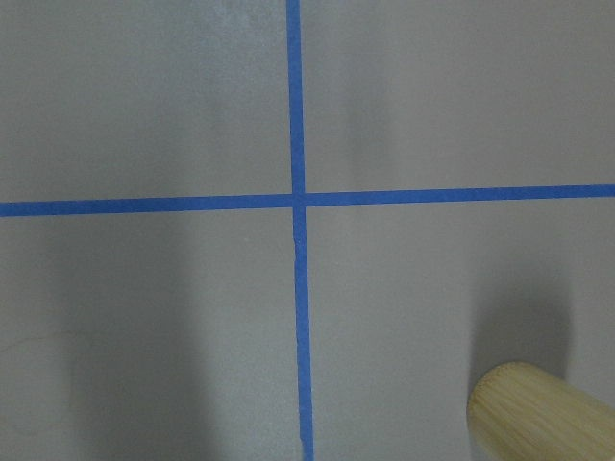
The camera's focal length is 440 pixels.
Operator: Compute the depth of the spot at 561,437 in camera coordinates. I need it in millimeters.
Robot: 257 mm
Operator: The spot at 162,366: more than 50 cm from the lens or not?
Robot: no
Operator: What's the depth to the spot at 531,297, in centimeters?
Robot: 35.5 cm
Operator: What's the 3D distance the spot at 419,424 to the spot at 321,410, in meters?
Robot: 0.079 m
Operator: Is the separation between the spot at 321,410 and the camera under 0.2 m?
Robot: no
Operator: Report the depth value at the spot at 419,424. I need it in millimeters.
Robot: 349 mm
